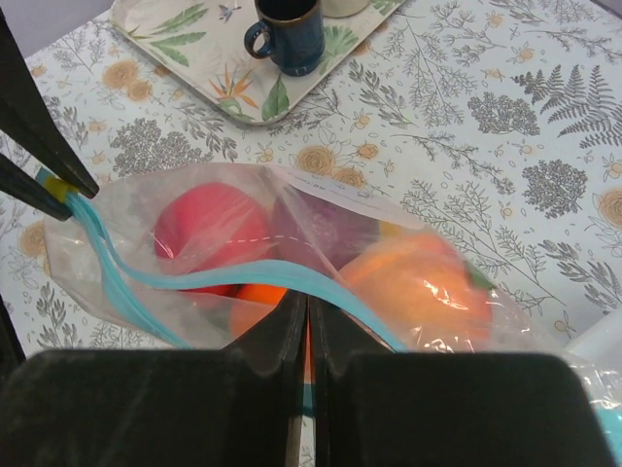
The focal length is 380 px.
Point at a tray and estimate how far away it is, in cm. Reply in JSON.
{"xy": [192, 36], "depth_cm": 47.0}
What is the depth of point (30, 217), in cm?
40.9
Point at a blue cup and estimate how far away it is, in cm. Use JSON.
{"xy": [290, 28], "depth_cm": 35.9}
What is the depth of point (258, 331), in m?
0.09
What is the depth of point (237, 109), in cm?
42.3
